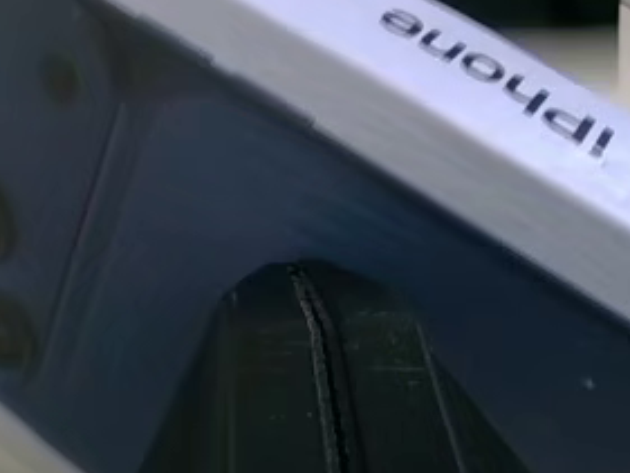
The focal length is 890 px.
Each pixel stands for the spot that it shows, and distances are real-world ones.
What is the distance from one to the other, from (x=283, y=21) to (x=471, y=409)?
0.046m

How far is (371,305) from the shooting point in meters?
0.089

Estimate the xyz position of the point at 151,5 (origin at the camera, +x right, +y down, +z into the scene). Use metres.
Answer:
(-0.019, -0.027, 0.102)

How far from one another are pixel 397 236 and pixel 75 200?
45 millimetres

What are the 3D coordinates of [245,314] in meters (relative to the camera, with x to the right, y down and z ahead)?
(-0.007, 0.007, 0.082)

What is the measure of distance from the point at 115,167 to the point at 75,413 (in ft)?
0.147

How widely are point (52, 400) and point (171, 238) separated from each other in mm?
42

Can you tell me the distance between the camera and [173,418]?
2.80 inches

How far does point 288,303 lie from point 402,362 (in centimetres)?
1.4

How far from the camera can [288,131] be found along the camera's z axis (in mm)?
100

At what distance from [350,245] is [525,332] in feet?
0.069

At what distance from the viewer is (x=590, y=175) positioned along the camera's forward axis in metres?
0.095

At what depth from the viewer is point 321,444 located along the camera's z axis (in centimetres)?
6.5

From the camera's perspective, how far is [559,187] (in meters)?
0.092

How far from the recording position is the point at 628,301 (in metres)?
0.093

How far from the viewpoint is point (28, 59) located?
11.2cm

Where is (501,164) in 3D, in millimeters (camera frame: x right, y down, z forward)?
(19, -7, 93)

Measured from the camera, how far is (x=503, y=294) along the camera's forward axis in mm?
97
